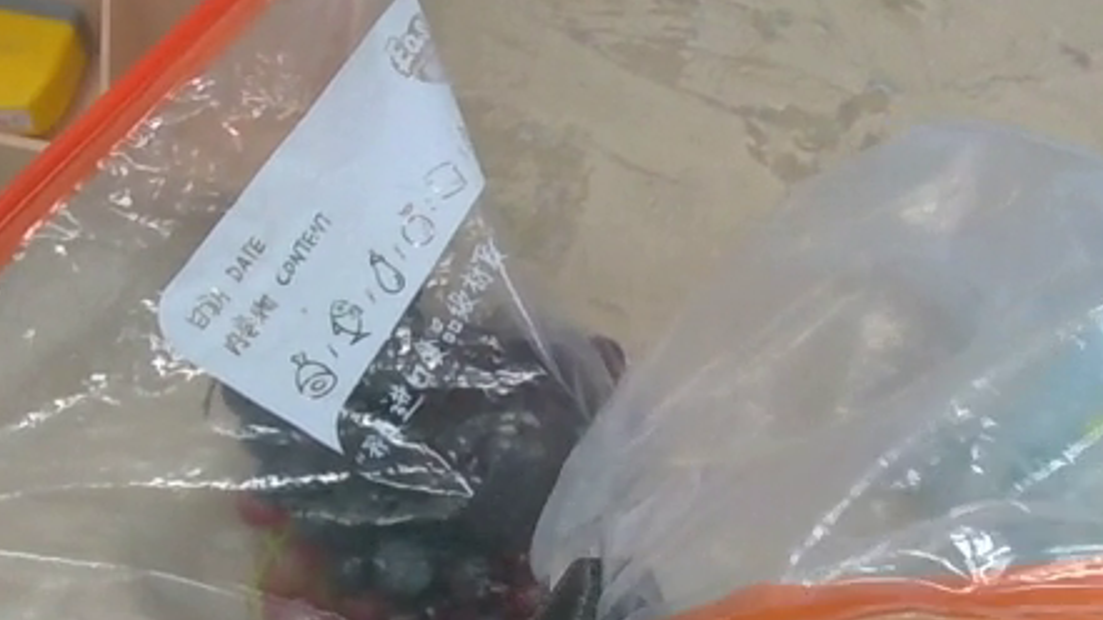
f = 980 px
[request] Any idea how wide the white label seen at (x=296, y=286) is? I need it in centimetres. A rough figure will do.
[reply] Somewhere near 5 centimetres.
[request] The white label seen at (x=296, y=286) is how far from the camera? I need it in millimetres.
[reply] It's about 256 millimetres away.
